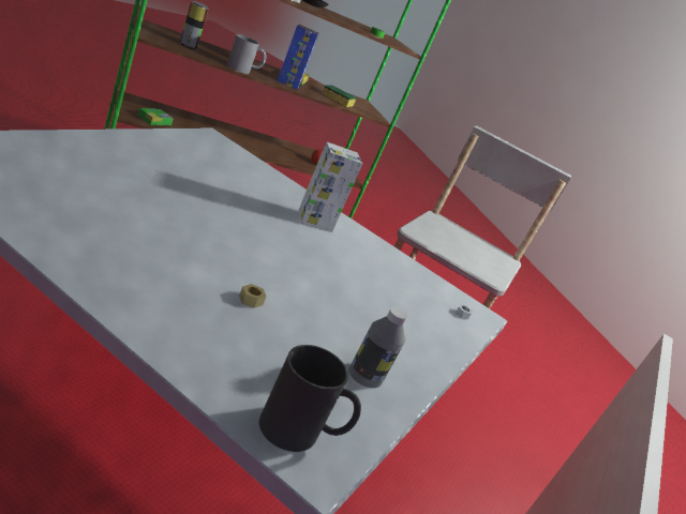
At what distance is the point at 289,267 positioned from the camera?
121.1 centimetres

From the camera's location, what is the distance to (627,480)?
0.81 m

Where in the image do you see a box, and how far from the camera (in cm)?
(329,187), 137.8 cm

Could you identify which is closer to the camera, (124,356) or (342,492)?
(342,492)

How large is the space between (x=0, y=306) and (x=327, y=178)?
1.04 metres

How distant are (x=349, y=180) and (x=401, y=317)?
529mm

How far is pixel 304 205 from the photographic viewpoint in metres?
1.43

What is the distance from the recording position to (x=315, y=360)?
0.82m

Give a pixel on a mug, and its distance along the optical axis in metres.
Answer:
(304,401), 0.747 metres

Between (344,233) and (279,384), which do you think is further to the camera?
(344,233)

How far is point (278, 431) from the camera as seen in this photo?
774 millimetres

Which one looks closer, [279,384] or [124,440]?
[279,384]

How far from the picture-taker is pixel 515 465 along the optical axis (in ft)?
6.58

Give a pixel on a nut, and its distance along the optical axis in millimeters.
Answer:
(252,296), 1028 millimeters

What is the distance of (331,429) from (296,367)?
0.313 ft

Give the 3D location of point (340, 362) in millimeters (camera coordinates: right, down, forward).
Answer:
(-3, 141, 801)

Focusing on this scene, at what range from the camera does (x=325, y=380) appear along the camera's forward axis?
82.2 cm

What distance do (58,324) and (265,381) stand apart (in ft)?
3.65

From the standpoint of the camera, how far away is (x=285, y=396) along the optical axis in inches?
29.81

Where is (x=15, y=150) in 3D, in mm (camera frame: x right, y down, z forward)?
(-627, -204, 1181)

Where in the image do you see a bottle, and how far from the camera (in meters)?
(379, 349), 0.936 meters
